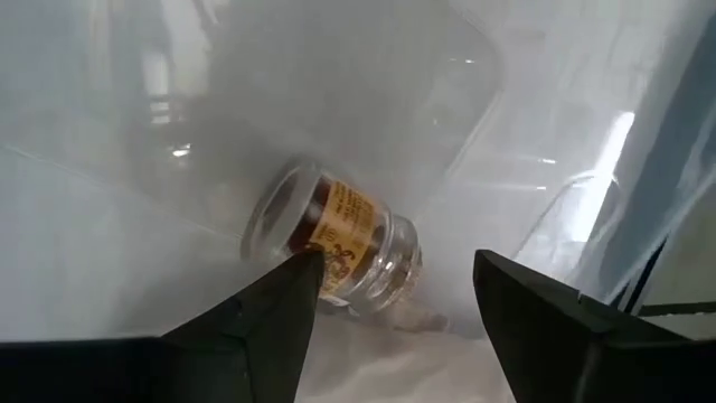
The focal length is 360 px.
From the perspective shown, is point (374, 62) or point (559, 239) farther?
point (559, 239)

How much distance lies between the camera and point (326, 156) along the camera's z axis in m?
0.140

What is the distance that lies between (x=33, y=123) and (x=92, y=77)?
0.023m

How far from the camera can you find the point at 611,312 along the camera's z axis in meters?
0.067

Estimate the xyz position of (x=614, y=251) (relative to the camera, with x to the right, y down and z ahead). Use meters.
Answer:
(0.143, 0.028, 0.207)

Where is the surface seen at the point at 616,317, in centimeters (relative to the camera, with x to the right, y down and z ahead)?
(4.5, 2.1, 6.5)

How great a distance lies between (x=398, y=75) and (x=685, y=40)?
0.469 ft

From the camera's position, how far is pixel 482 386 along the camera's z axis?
0.441ft

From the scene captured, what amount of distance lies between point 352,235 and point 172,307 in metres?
0.085

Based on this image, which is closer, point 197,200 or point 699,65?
point 197,200

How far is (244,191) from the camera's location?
0.136 m

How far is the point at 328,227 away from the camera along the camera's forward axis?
112mm

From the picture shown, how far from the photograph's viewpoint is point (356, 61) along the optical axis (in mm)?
131

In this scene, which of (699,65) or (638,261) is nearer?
(699,65)

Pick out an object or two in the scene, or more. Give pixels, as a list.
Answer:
- small glass jar [332,243]

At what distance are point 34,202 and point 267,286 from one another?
0.097 metres

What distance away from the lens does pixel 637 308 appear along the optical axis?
226mm

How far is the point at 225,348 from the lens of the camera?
0.054 metres
